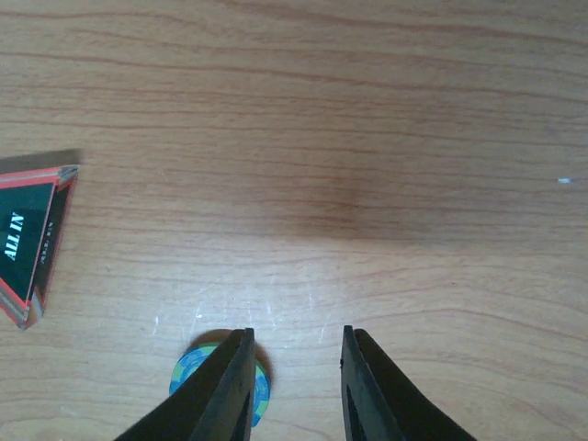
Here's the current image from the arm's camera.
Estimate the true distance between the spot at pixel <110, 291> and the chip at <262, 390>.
about 7.2 centimeters

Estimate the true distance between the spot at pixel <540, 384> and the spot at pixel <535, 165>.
about 8.3 centimeters

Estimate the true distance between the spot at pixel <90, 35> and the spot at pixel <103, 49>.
about 0.6 centimeters

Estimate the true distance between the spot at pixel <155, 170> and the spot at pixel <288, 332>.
about 7.8 centimeters

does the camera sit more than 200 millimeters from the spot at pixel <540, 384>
no

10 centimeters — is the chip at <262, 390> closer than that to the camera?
no

